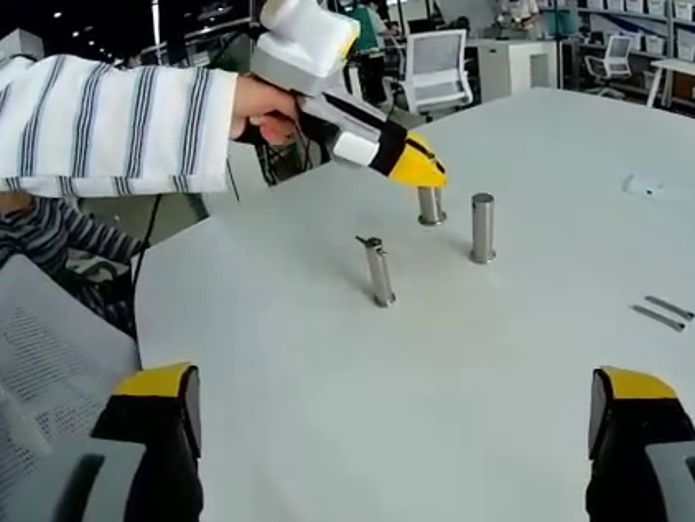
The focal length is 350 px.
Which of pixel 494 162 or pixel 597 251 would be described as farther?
pixel 494 162

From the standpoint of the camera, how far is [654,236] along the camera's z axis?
267 millimetres

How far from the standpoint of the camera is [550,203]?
364 mm

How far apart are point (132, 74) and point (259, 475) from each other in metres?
0.293

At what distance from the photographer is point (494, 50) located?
2.681 m

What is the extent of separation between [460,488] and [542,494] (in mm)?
48

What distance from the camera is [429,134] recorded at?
25.23 inches

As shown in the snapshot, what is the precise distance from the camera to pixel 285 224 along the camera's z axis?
1.471 feet

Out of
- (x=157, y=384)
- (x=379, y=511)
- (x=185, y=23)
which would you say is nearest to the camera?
(x=157, y=384)

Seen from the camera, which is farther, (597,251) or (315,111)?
(597,251)

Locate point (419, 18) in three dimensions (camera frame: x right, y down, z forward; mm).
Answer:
(1143, -4047, 4768)

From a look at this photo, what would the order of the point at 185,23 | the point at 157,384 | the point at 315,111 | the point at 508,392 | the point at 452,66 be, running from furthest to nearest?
the point at 185,23, the point at 452,66, the point at 315,111, the point at 508,392, the point at 157,384

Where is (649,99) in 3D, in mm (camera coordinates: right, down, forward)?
(2302, -1165, 1703)

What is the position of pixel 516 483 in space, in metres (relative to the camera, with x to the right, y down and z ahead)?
(0.090, 0.130, 0.152)

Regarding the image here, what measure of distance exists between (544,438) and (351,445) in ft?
0.389

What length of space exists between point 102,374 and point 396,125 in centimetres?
35.0

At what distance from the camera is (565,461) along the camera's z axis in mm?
150

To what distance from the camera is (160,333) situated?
32.0 cm

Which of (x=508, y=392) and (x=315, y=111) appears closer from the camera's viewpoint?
(x=508, y=392)

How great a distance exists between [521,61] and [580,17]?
2330 mm

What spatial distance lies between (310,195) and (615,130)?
1.983 feet

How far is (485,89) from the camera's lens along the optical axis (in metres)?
3.012

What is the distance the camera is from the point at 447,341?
0.822 ft
